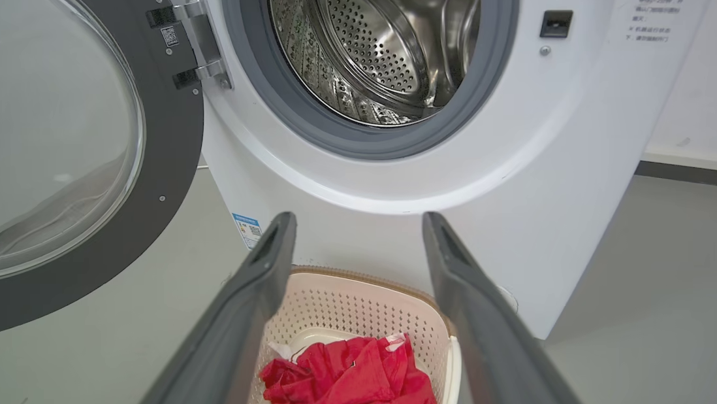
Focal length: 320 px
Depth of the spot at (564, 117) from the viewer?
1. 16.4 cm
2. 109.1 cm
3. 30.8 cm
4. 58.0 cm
3. 30.8 cm

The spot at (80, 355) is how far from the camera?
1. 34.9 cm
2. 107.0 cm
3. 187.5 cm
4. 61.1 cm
4. 61.1 cm

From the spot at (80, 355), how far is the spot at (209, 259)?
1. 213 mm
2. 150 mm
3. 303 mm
3. 303 mm

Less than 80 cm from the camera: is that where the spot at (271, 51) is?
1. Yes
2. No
1. Yes

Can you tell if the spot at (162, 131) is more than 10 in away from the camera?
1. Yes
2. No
1. Yes

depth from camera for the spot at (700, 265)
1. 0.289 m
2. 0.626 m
2. 0.626 m

